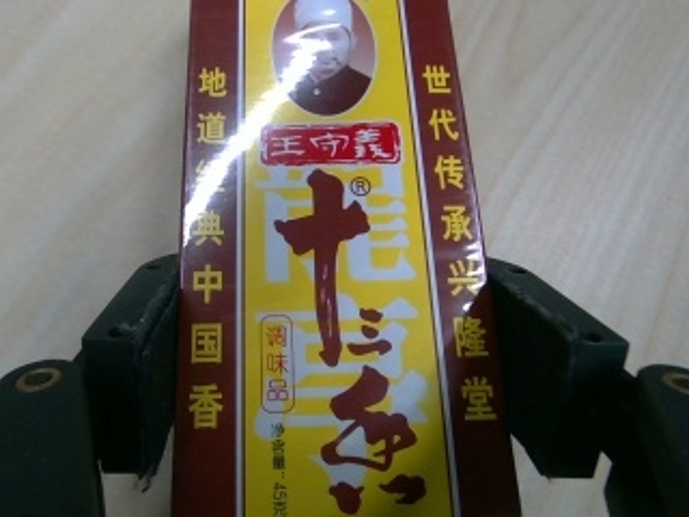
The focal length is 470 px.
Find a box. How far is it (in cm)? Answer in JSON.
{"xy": [341, 418], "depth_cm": 7.2}
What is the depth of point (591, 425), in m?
0.065
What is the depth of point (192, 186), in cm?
8.4
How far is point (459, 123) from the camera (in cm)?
8.8
